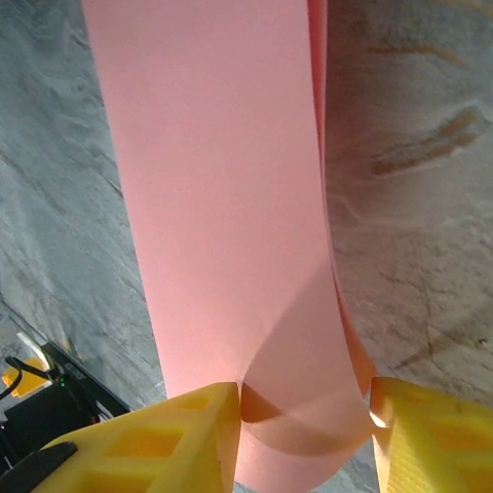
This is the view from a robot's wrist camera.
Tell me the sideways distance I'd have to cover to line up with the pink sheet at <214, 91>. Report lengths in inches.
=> 0.8 in left, more or less.
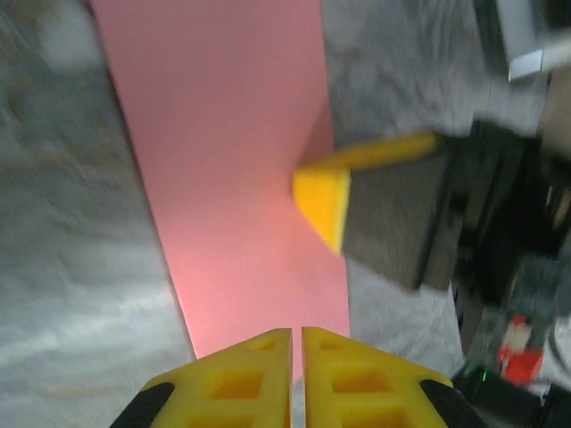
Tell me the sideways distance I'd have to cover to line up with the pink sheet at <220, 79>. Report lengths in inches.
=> 1.1 in left, more or less.
